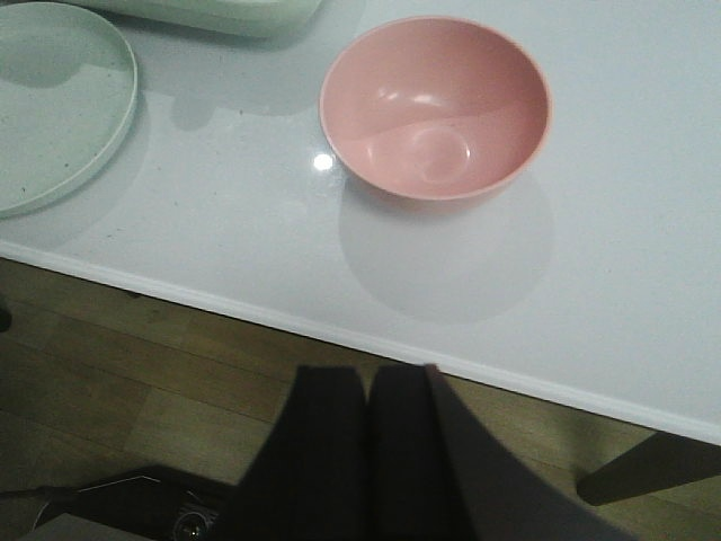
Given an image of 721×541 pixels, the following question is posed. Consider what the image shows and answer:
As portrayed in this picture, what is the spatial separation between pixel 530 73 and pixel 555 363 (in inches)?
6.78

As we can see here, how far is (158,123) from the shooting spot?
397 millimetres

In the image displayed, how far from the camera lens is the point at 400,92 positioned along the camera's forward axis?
0.383 m

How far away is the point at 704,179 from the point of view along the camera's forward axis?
0.364m

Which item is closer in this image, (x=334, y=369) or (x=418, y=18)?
(x=334, y=369)

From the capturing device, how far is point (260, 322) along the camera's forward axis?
337 mm

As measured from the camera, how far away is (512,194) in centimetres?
36.6

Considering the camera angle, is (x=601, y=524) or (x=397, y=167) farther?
(x=397, y=167)

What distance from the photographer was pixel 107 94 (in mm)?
402

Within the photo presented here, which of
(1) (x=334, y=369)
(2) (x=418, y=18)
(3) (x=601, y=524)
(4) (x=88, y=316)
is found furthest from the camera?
(4) (x=88, y=316)

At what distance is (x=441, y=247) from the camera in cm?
35.2

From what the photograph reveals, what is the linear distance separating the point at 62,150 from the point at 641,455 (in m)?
0.752

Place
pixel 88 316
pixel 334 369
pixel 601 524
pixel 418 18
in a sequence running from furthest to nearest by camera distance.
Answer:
pixel 88 316 → pixel 418 18 → pixel 334 369 → pixel 601 524

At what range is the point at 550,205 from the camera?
1.183 feet

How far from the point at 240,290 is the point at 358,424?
265 mm

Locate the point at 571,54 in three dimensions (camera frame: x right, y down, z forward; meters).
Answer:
(0.159, -0.150, 0.414)

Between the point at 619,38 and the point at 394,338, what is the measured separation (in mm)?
287

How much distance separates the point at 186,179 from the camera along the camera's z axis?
37.8 centimetres

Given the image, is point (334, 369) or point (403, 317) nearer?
point (334, 369)

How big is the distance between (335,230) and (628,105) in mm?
225

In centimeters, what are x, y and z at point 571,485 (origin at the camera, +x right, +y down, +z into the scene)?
(38.4, 40.8, 100.3)

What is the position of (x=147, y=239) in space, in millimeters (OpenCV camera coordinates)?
(-136, -12, 359)

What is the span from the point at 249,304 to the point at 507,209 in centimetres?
17.6
